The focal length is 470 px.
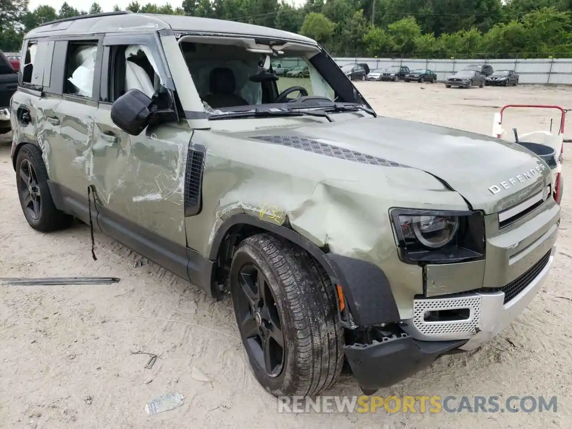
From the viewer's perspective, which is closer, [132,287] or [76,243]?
[132,287]

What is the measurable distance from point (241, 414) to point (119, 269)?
218 cm

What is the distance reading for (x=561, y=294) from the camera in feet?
12.3

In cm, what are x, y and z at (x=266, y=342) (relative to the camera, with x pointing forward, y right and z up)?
(260, -11, -70)

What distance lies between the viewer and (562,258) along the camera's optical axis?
14.3 ft

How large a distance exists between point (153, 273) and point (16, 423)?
1.79 m

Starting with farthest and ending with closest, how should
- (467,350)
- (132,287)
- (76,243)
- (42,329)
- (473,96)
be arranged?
(473,96) > (76,243) > (132,287) > (42,329) > (467,350)

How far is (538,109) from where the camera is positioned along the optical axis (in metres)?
19.6

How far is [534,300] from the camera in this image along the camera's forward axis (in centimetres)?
366

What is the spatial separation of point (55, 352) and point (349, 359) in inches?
78.6

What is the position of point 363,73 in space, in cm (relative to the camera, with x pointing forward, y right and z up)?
(3512, 573, 1051)

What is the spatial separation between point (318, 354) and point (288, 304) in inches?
10.8

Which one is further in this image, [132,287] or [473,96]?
[473,96]

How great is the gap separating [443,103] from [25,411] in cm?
2060

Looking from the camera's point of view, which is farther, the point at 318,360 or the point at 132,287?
the point at 132,287

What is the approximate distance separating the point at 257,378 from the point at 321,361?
23.6 inches

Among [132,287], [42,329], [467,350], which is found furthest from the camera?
[132,287]

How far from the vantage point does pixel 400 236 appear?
6.42ft

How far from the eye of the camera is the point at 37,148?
15.1 feet

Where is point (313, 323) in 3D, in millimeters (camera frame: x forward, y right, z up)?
(2189, 129, -504)

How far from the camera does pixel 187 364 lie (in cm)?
290

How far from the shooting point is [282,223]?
87.7 inches

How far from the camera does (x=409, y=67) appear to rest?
49.9 m
